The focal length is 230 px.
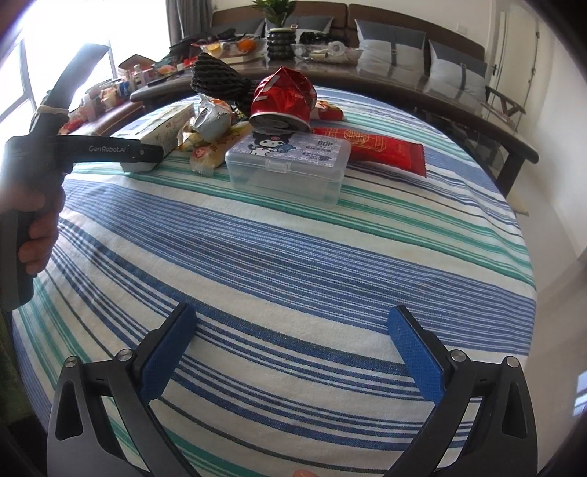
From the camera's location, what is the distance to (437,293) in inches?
4.64

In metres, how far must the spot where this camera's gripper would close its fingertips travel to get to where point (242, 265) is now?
0.038

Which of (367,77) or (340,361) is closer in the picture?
(340,361)

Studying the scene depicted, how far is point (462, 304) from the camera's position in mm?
111

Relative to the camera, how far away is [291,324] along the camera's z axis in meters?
0.110

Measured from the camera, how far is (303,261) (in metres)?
0.133

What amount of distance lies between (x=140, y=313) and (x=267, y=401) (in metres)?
0.088

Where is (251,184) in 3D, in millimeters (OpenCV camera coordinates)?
(-30, -45, 168)

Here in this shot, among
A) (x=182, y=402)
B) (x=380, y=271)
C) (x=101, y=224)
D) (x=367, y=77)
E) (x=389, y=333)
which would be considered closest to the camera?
(x=182, y=402)

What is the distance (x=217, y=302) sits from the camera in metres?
0.116

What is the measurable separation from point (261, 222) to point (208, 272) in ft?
0.163

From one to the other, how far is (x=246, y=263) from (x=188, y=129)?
0.156 m

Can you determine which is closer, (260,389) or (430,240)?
(260,389)

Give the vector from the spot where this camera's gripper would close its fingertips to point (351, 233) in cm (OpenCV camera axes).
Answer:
(3.9, -4.3, 1.9)

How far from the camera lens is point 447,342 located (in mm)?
97

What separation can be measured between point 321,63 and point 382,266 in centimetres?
69.1

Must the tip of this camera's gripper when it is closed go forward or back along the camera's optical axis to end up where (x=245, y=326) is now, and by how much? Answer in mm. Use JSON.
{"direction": "back", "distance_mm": 21}

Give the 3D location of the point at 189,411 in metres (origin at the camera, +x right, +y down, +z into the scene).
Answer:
(-0.049, 0.080, 0.078)

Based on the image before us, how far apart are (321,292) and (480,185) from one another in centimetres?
24.7

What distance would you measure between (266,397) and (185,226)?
123 millimetres

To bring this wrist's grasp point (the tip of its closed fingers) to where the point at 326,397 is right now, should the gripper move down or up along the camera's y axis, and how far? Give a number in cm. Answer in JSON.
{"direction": "down", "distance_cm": 3.5}

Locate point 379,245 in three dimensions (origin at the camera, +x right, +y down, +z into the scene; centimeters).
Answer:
(5.8, 0.2, 14.2)

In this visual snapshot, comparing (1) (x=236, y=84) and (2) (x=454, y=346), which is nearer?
(2) (x=454, y=346)

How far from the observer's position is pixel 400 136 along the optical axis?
0.844 ft

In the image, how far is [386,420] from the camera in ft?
0.248

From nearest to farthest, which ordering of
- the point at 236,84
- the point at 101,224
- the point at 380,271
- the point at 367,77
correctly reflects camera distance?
the point at 380,271
the point at 101,224
the point at 236,84
the point at 367,77

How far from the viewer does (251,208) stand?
16.2 cm
